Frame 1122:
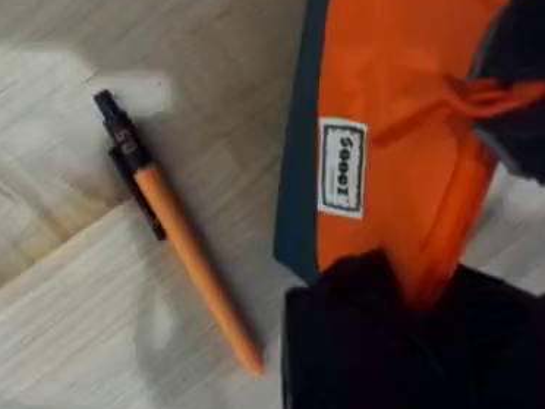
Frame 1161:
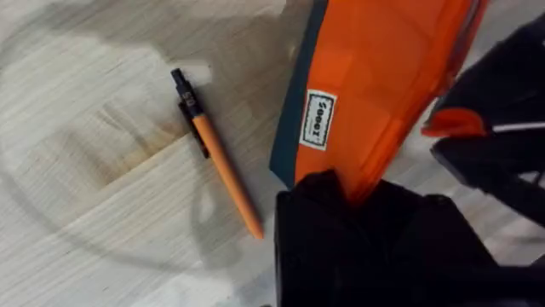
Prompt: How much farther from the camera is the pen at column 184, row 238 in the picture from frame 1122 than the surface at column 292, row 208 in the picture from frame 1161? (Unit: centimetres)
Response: 7.4 centimeters

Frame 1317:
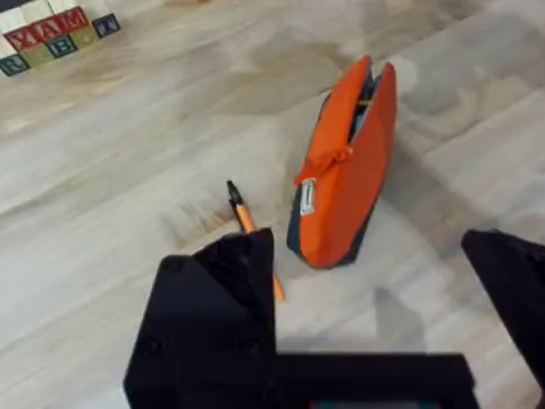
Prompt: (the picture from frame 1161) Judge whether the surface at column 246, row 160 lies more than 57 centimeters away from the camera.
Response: No

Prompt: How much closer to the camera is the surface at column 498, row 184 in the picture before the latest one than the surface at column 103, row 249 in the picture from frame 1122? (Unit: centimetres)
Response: 11.2 centimeters

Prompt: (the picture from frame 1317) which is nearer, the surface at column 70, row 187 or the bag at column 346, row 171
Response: The bag at column 346, row 171

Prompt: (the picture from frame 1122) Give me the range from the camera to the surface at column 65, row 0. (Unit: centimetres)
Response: 20.5 centimeters

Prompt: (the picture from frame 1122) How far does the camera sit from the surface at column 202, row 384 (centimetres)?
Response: 25.3 centimeters

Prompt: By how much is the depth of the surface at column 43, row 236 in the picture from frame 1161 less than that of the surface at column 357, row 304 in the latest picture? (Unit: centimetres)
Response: 20.9 centimeters

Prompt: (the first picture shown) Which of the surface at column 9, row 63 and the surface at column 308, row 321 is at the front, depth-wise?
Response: The surface at column 308, row 321

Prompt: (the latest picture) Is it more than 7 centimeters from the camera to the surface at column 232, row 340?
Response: Yes

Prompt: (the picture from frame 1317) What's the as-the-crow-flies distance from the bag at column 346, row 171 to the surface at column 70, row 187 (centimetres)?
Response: 30.7 centimeters

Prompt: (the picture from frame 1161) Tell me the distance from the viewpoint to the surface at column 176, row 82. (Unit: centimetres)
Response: 20.6 centimeters

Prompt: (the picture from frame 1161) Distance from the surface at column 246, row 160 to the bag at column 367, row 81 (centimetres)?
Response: 11.1 centimeters

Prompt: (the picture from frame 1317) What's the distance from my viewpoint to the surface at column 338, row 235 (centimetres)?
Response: 38.5 centimeters

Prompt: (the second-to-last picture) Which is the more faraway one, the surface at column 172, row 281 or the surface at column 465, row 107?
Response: The surface at column 172, row 281

